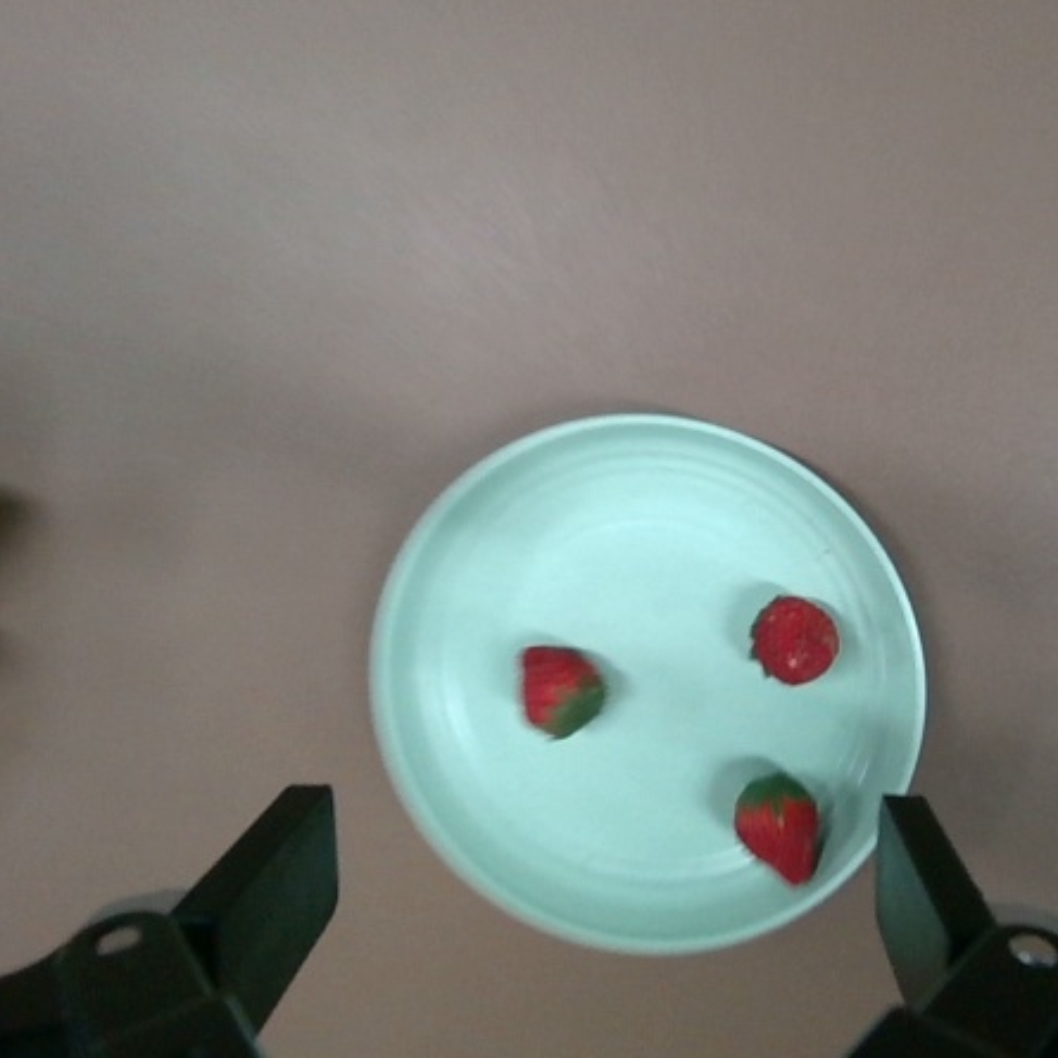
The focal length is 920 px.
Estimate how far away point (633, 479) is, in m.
0.34
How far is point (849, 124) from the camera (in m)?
0.33
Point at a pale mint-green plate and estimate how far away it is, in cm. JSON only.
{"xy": [628, 540], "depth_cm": 34.8}
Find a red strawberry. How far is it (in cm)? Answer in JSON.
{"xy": [778, 826], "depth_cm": 33.2}
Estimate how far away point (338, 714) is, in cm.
37.3
